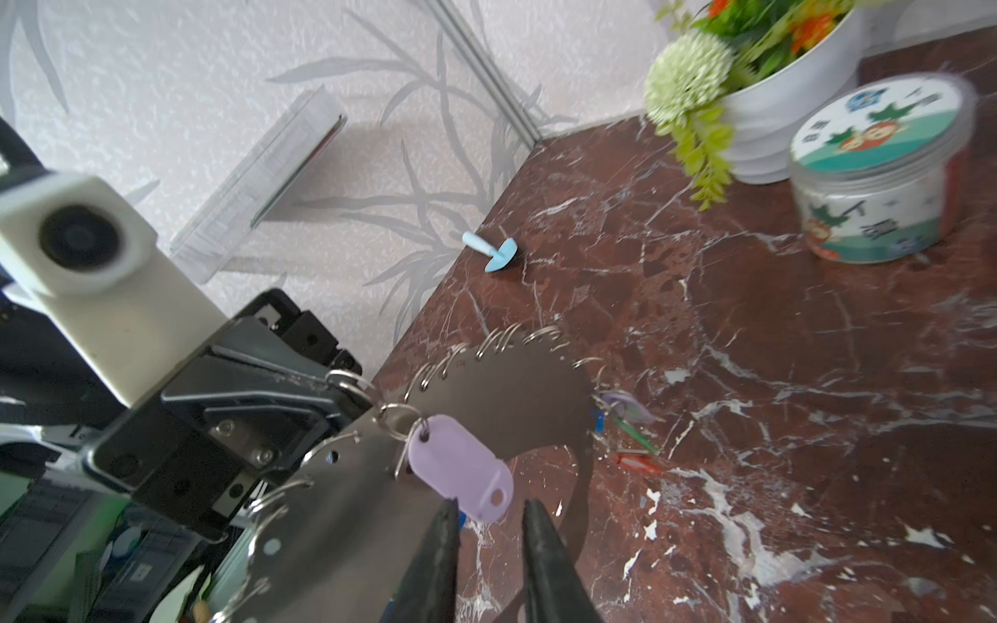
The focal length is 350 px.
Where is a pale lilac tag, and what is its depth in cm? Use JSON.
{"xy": [455, 463], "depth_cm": 12.0}
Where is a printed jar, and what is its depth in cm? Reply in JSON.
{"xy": [880, 150], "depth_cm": 21.7}
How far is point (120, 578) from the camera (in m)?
1.654
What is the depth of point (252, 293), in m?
0.678
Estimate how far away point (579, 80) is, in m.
0.663
